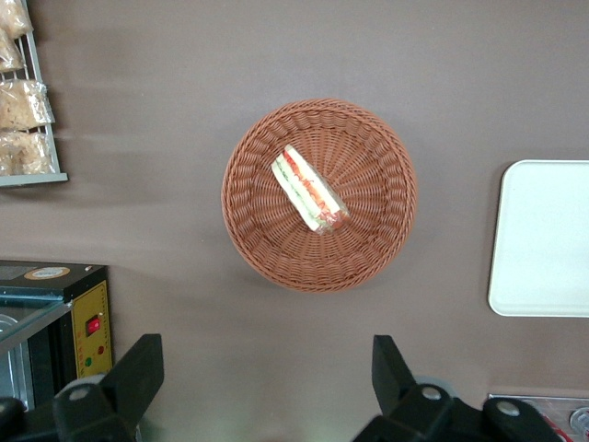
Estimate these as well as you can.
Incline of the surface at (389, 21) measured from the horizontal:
0 deg
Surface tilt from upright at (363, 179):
89 deg
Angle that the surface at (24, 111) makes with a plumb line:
82 deg
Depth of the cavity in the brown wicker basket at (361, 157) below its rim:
4.5 centimetres
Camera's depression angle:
79 deg
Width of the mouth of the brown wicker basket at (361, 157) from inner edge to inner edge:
27.4 centimetres
